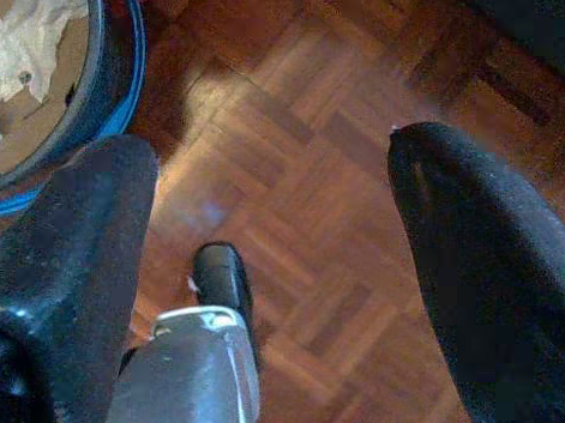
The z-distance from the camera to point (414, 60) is 65.0 centimeters.
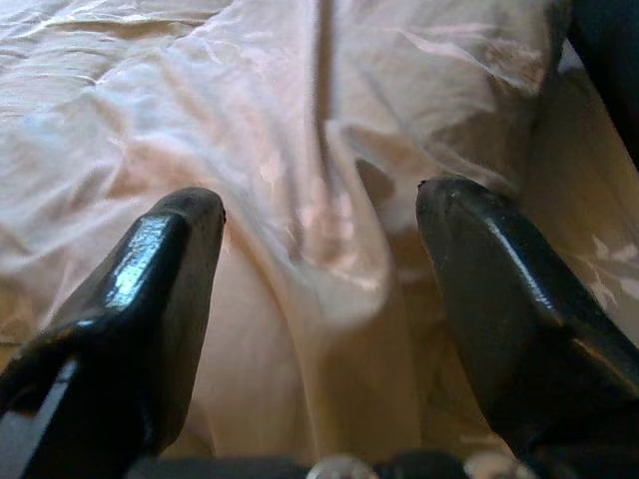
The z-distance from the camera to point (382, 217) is 20.8 centimeters.
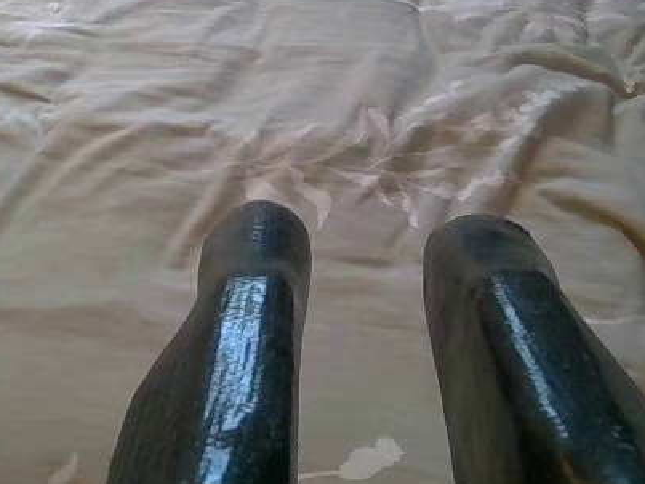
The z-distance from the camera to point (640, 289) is 36.1 centimeters.
